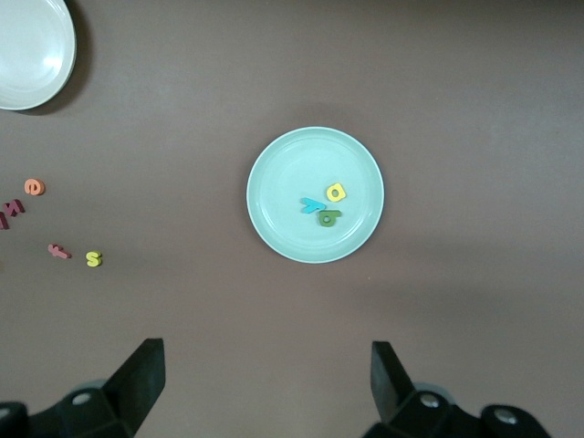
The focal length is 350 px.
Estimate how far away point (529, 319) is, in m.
0.553
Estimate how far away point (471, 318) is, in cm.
55.7
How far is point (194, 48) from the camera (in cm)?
50.8
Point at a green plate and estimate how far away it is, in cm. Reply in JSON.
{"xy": [315, 193], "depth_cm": 52.9}
